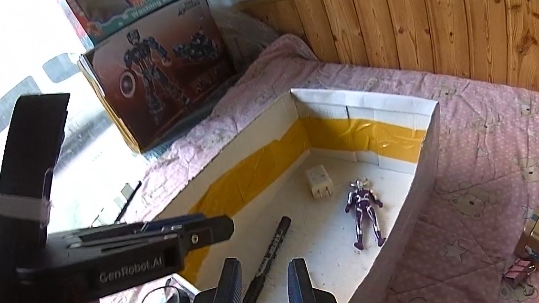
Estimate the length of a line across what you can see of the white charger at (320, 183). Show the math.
Real span ≈ 5.1 cm
Edges: (314, 166), (325, 198)
Span in pixels = √((325 - 314)² + (198 - 166)²) = 34 px
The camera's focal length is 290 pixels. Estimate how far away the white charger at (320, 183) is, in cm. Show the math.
Distance = focal length × real span / span in pixels = 290 × 5.1 / 34 = 43.5 cm
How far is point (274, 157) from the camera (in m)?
0.432
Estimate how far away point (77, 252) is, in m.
0.113
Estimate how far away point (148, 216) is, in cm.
53.6
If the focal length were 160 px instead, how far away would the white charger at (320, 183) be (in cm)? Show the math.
Distance = focal length × real span / span in pixels = 160 × 5.1 / 34 = 24.0 cm
